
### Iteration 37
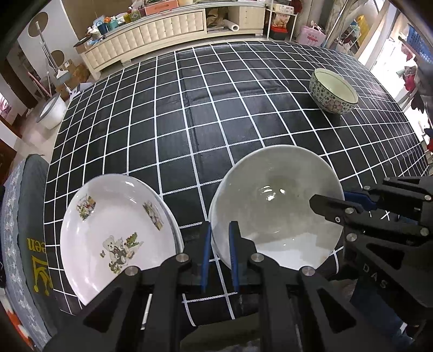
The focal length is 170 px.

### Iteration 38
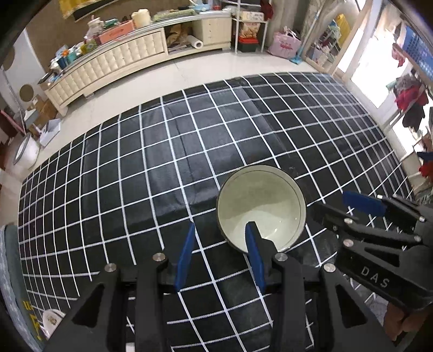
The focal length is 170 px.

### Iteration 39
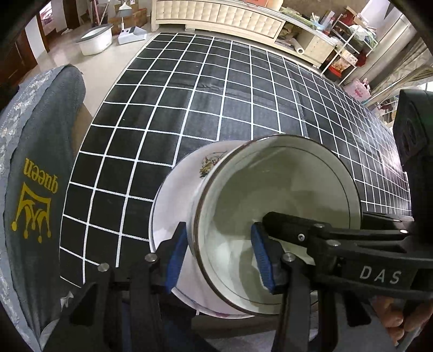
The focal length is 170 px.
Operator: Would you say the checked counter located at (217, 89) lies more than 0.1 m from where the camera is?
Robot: Yes.
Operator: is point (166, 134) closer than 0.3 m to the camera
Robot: Yes.
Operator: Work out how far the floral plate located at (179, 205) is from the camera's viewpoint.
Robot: The camera is 0.146 m from the floral plate located at (179, 205).
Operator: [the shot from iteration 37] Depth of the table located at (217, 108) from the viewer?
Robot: Around 0.252 m.
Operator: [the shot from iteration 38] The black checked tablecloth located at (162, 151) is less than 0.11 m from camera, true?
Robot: No.
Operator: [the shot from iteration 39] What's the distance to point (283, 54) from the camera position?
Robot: It's 1.148 m away.
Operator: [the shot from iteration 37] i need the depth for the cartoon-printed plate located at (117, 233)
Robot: It's 0.166 m away.
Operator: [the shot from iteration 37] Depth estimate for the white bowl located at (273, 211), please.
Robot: About 0.147 m.
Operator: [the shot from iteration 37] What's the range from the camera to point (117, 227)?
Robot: About 0.168 m.
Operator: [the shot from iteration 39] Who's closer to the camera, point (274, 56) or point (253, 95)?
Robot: The nearer one is point (253, 95).
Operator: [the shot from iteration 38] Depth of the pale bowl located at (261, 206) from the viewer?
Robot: The camera is 0.217 m from the pale bowl located at (261, 206).
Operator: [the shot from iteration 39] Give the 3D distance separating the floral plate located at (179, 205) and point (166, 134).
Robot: About 0.111 m.
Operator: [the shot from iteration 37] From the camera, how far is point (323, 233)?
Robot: Its depth is about 0.117 m.
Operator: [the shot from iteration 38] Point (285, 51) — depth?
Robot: Close to 1.118 m.
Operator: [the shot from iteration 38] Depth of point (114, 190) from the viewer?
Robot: Roughly 0.233 m from the viewpoint.
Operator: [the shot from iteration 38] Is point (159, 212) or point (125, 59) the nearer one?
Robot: Point (159, 212) sits closer.
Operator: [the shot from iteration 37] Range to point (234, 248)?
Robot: Around 0.087 m.
